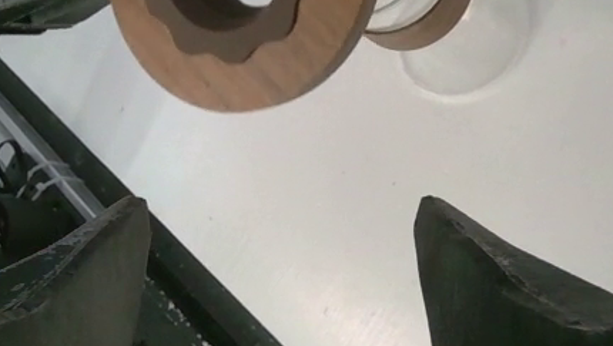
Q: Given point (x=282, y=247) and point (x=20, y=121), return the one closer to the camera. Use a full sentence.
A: Between point (x=282, y=247) and point (x=20, y=121), the one closer to the camera is point (x=282, y=247).
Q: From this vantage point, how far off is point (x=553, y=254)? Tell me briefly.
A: The scene depth at point (x=553, y=254) is 0.341 m.
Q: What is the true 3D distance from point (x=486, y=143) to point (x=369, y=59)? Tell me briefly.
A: The estimated distance from point (x=369, y=59) to point (x=486, y=143) is 0.100 m.
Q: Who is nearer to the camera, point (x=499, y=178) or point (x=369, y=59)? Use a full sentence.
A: Looking at point (x=499, y=178) and point (x=369, y=59), the camera sits closer to point (x=499, y=178).
